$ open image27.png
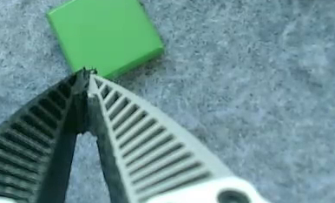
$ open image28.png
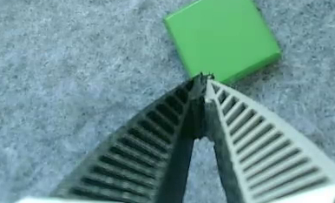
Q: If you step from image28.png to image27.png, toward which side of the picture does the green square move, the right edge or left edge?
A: Left edge
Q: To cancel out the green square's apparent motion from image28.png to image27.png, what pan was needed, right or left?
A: Left
